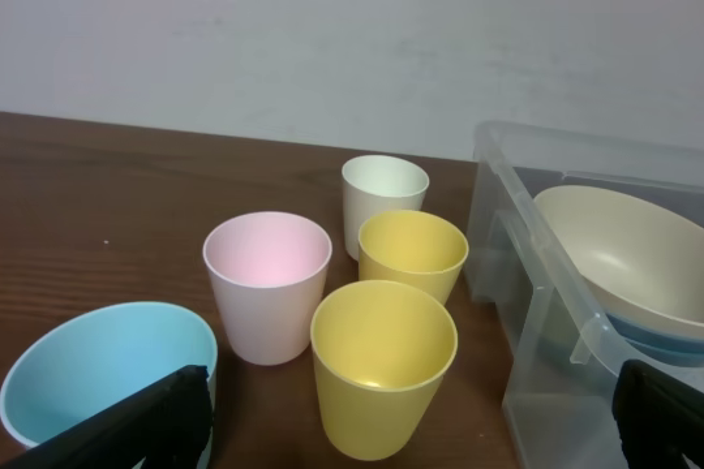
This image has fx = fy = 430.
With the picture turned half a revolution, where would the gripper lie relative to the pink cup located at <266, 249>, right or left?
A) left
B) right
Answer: A
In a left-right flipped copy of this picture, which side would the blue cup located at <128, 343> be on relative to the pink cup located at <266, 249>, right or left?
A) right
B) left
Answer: A
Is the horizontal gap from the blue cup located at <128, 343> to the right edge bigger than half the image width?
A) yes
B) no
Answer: A
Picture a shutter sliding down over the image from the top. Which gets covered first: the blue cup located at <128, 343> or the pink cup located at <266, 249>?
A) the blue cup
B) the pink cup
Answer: B
